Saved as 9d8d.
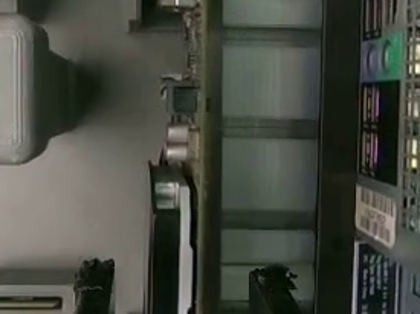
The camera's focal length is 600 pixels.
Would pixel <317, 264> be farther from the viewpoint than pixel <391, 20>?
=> Yes.
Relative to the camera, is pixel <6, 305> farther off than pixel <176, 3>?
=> Yes.
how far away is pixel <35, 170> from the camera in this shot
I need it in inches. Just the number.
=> 9.9
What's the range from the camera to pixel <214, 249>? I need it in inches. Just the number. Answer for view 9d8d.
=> 10.3
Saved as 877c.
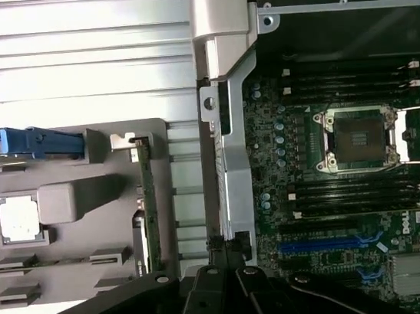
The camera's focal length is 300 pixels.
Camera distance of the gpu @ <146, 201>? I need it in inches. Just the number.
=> 11.1
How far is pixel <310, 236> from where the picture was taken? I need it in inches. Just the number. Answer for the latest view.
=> 13.6
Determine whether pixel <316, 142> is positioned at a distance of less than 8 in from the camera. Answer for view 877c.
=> No.
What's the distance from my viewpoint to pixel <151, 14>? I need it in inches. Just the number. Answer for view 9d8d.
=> 9.5
